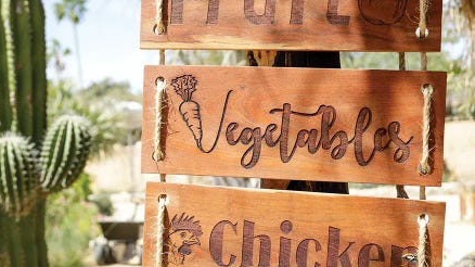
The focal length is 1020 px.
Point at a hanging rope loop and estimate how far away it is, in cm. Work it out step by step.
Position in the image: (426, 129)
Edges: (424, 174), (426, 83)
Size in the image = √((426 - 424)² + (174 - 83)²) = 91 px
True size ≈ 11.7 cm
Distance from the camera = focal length · true size / size in the image = 1020 · 11.7 / 91 = 131.1 cm
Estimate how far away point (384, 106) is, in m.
1.33
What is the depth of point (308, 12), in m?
1.35
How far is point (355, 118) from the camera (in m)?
1.33
